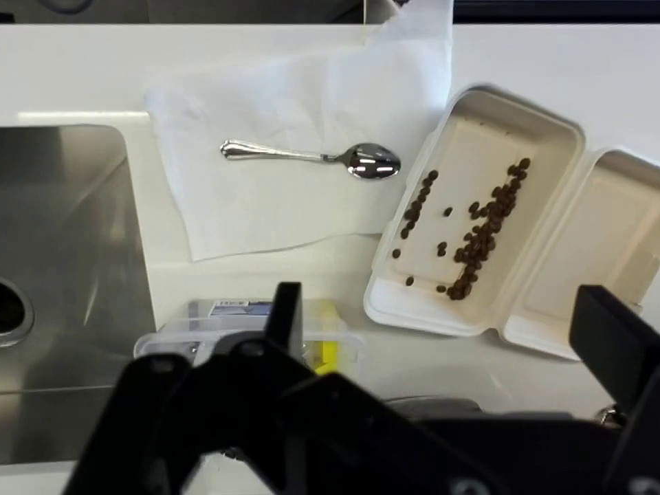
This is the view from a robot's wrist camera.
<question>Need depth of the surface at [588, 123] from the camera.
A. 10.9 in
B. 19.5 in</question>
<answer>B</answer>
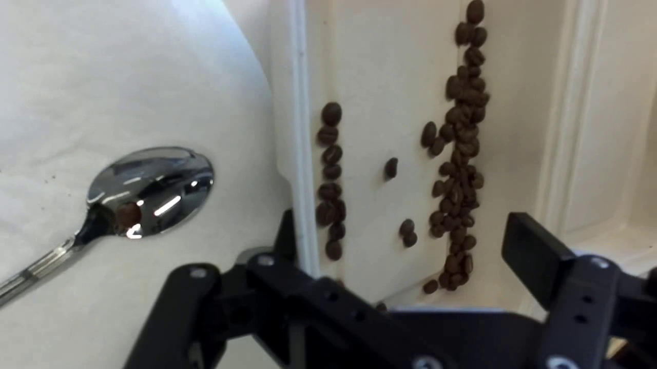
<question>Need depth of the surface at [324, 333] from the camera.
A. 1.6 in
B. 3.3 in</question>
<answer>B</answer>
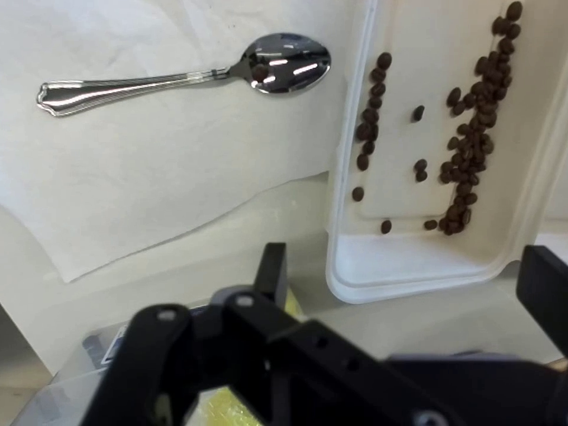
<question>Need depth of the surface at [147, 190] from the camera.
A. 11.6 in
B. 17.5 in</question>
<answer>A</answer>
